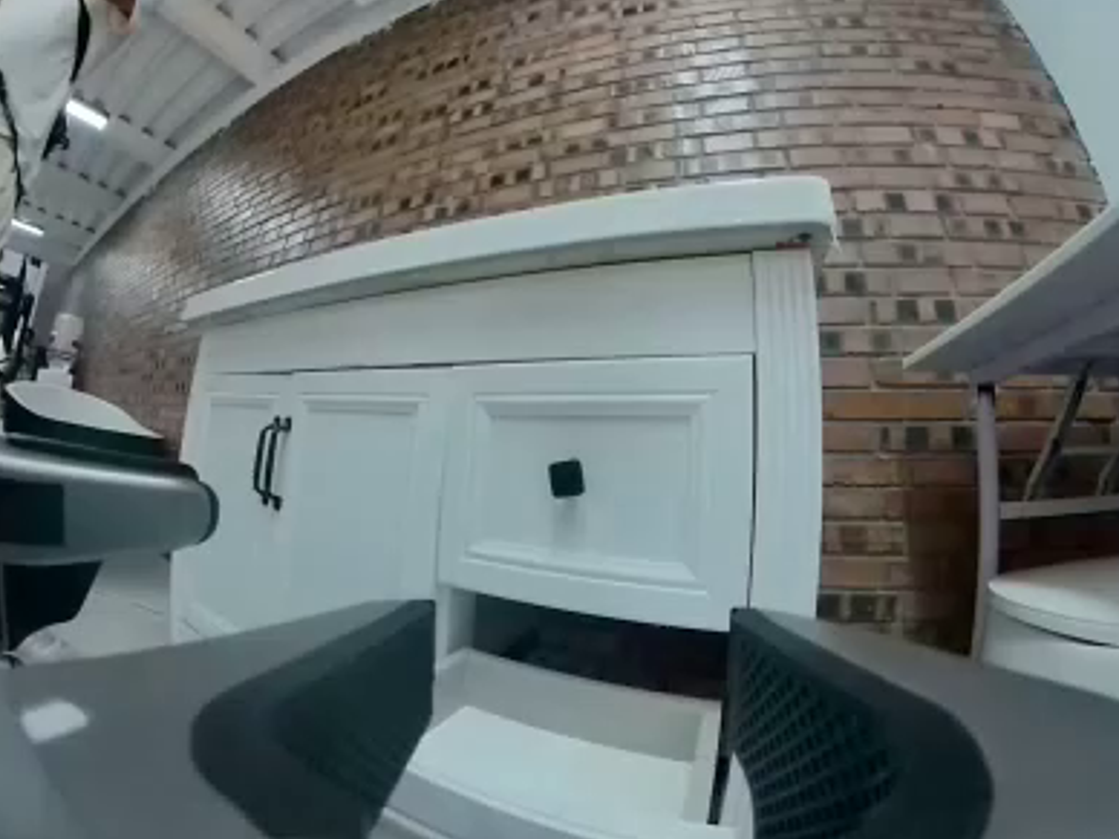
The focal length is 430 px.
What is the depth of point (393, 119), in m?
1.373
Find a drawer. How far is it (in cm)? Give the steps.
Location: (641, 520)
Edge pixels: (593, 611), (603, 360)
Span in pixels = sqrt((603 - 593)^2 + (611 - 360)^2) = 251 px
Physical span ≈ 21.0 cm
Distance = focal length * physical span / span in pixels = 430 * 21.0 / 251 = 36.0 cm
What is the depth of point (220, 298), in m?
0.607
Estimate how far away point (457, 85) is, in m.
1.273
